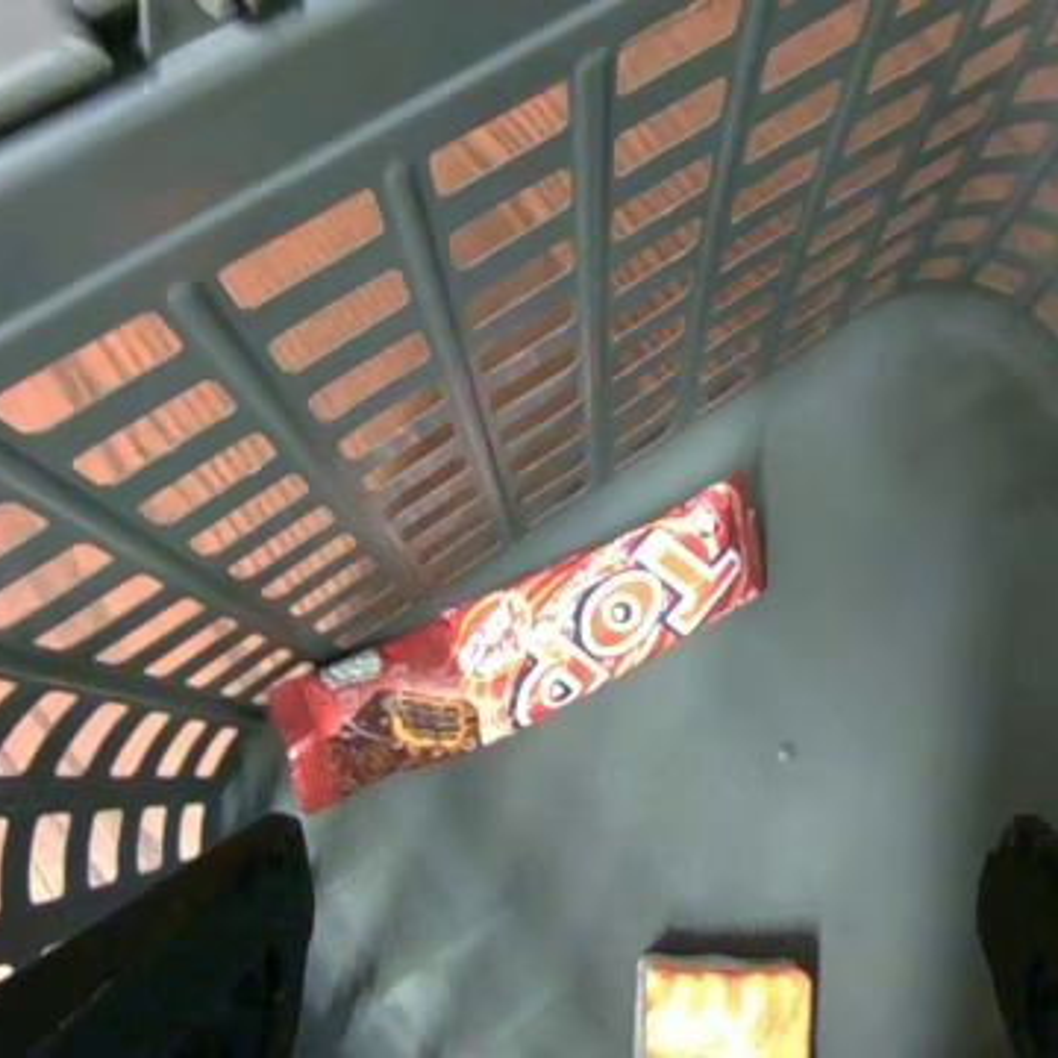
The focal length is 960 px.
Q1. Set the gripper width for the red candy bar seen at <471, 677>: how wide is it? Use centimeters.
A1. ~4.5 cm

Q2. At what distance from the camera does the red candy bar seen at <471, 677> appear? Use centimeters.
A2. ~32.3 cm

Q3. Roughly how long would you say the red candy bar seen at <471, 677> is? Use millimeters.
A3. ~171 mm

